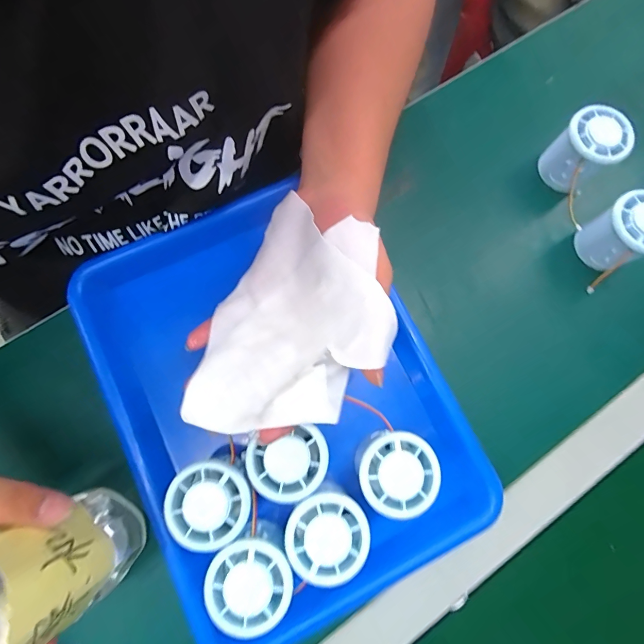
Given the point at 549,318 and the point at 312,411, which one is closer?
the point at 312,411

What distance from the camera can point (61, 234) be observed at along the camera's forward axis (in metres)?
0.304

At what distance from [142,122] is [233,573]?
29.1 centimetres

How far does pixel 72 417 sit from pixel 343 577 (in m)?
0.281

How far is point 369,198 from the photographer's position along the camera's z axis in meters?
0.260

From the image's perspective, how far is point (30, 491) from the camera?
0.736 feet

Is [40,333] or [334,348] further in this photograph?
[40,333]

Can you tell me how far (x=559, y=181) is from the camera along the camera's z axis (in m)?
0.369

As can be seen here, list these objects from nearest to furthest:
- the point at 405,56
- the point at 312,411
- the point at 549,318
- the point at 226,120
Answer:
1. the point at 312,411
2. the point at 226,120
3. the point at 405,56
4. the point at 549,318

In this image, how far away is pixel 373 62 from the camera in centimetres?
27.2

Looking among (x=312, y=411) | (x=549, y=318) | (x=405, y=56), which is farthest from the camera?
(x=549, y=318)

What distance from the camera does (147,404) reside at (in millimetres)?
320

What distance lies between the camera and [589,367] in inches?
16.26

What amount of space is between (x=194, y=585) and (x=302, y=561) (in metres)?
0.089

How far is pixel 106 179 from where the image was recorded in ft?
0.778

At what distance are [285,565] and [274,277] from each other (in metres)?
0.198

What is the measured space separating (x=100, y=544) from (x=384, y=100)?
363mm

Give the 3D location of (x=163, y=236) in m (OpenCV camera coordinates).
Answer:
(-0.148, -0.079, 0.349)

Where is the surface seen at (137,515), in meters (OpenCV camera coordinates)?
(-0.145, 0.152, 0.295)

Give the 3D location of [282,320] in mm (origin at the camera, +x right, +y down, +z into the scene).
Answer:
(-27, -1, 261)

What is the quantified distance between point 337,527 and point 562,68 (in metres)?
0.531

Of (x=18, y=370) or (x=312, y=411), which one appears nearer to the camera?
(x=312, y=411)

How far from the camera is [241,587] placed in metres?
0.247
